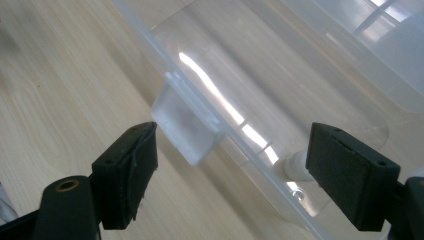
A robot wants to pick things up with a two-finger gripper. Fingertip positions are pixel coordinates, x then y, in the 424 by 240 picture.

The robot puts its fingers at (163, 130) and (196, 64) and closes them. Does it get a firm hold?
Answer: Yes

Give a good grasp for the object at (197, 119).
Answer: [[153, 139], [205, 93]]

